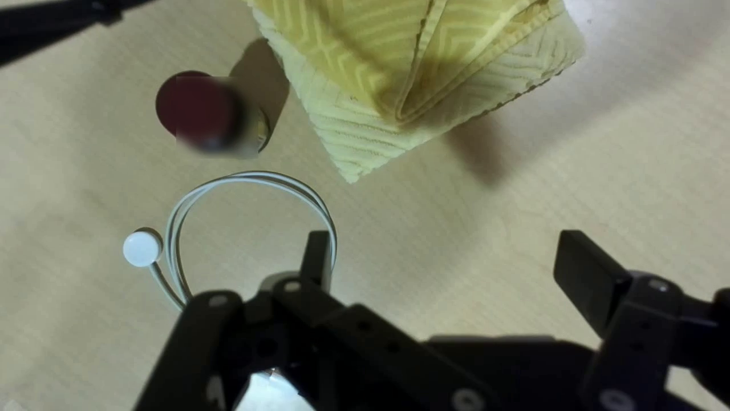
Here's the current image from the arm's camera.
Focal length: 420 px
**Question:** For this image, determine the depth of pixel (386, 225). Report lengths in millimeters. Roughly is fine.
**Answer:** 331 mm.

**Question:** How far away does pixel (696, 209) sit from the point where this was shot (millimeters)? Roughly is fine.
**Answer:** 328 mm.

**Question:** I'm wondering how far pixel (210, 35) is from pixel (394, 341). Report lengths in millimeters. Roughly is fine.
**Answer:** 317 mm.

